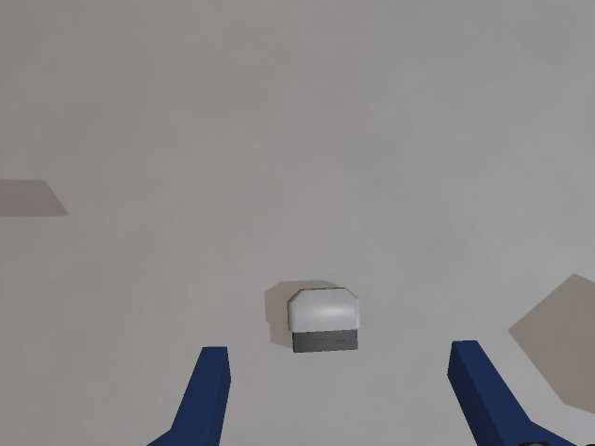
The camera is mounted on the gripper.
From this vantage point, how far off is the surface at [549, 305]? Answer in a sentence. Answer: In this image, the depth of the surface at [549, 305] is roughly 24.7 centimeters.
What distance separates the plug at pixel [323, 320] from the camera? Answer in a sentence. Answer: Looking through the camera, the plug at pixel [323, 320] is about 22.6 centimeters away.
camera to the surface at [208, 70] distance pls
Answer in a sentence. Answer: From the lens, the surface at [208, 70] is about 24.1 centimeters away.
What depth would a depth sensor at the camera report for the surface at [375, 428]? Answer in a sentence. Answer: The distance from the camera to the surface at [375, 428] comes out to 23.4 centimeters.
